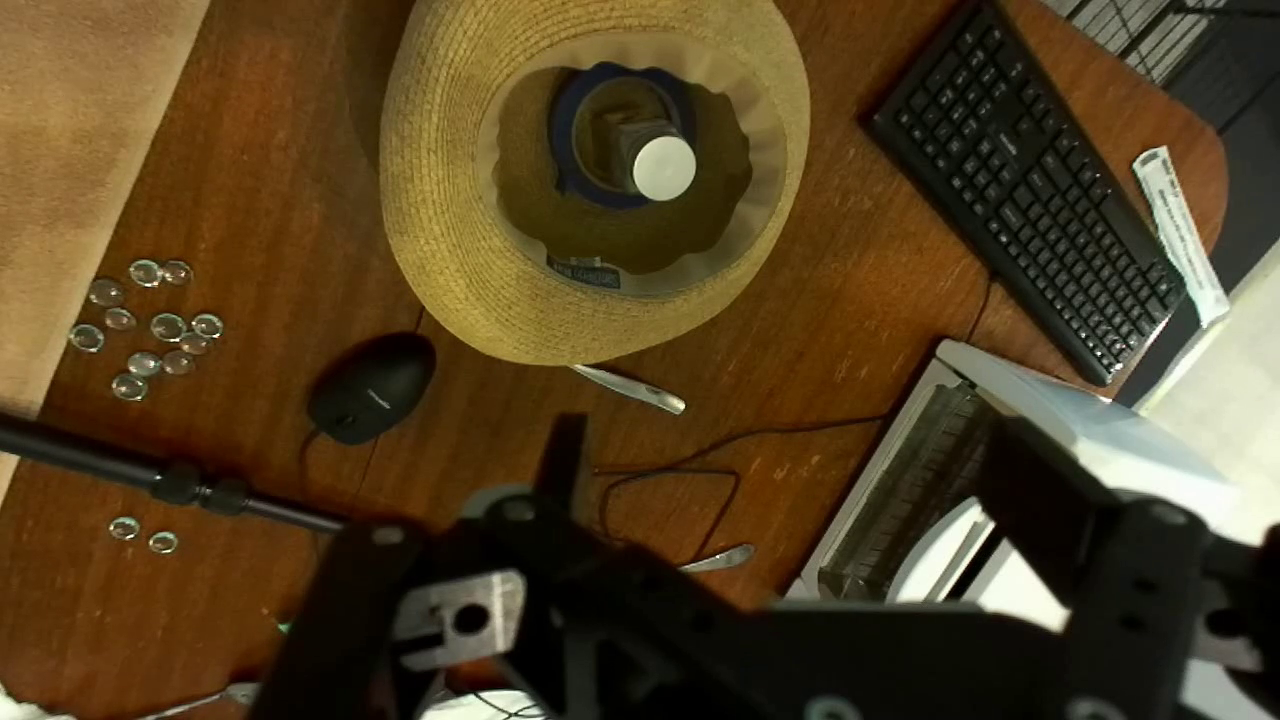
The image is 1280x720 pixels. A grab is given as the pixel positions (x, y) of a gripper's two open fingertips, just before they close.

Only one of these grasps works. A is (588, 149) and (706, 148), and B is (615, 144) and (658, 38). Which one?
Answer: A

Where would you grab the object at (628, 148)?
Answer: [[626, 206], [671, 108]]

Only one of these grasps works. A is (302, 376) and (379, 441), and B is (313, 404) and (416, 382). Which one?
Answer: A

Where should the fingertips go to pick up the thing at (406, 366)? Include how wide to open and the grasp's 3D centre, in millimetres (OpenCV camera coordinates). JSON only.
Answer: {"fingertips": [[339, 351], [410, 418]], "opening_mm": 80, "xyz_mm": [-215, 18, 584]}

